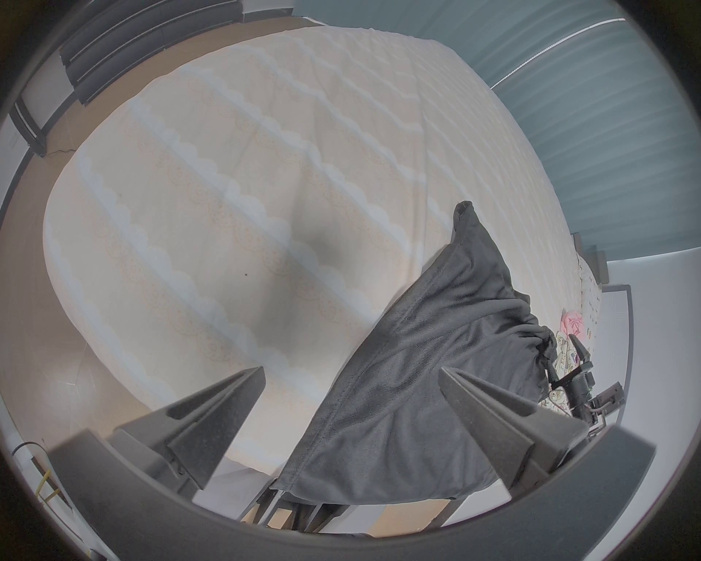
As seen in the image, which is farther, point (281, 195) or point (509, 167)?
point (509, 167)

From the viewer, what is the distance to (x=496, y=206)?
0.891ft

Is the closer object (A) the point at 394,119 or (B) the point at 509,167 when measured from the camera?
(A) the point at 394,119

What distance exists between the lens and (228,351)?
115 mm

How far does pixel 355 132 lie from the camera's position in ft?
0.576

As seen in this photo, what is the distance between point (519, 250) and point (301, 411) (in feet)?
1.462

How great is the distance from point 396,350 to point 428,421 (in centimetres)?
10.8

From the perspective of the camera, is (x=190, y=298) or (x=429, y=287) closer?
(x=190, y=298)

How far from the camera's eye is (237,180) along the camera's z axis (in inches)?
5.01

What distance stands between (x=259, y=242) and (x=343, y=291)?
76 millimetres

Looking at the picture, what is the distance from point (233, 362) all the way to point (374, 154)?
23.2cm

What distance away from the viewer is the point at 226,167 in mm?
124

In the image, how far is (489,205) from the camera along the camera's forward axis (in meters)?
0.260

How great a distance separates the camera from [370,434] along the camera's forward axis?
143 mm

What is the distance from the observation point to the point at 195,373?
0.104 metres

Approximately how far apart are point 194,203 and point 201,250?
39mm

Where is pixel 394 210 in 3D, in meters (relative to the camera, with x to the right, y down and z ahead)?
(0.045, -0.069, 0.180)

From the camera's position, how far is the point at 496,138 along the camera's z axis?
13.70 inches

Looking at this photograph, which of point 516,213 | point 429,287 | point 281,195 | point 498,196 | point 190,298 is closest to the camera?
point 190,298

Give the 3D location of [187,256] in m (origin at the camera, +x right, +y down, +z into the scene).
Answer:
(-0.116, -0.017, 0.109)

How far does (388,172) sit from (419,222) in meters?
0.063

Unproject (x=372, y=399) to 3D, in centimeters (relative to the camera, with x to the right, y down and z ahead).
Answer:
(2.0, 10.2, 14.6)

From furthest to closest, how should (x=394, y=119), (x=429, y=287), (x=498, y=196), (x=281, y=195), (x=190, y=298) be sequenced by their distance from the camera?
1. (x=498, y=196)
2. (x=394, y=119)
3. (x=429, y=287)
4. (x=281, y=195)
5. (x=190, y=298)
